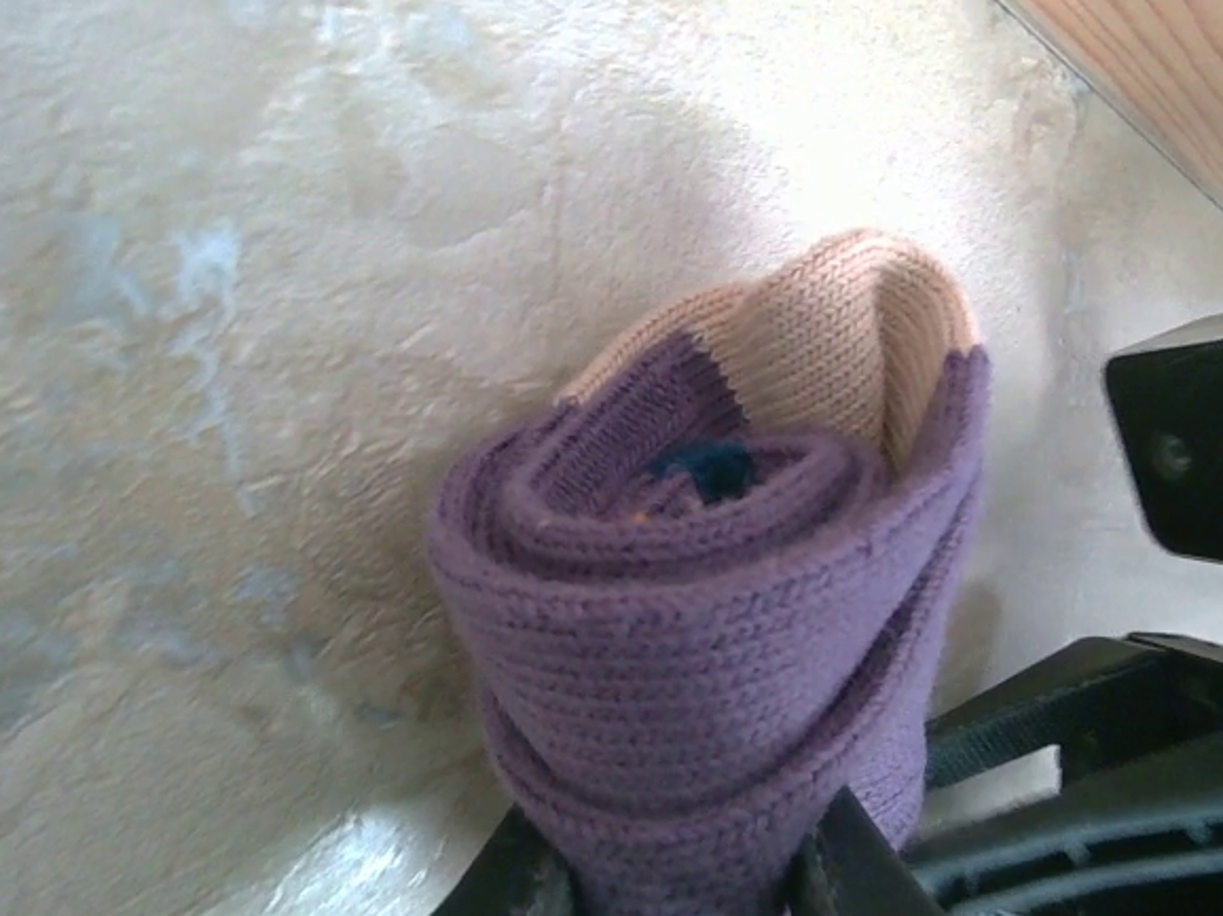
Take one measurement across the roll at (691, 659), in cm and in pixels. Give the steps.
Real span ≈ 4.9 cm
Opposite edges: (489, 738), (964, 553)
Apparent span = √((964 − 489)² + (738 − 553)²) = 510 px
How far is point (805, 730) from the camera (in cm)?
6.8
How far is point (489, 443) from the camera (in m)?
0.095
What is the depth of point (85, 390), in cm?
7.3
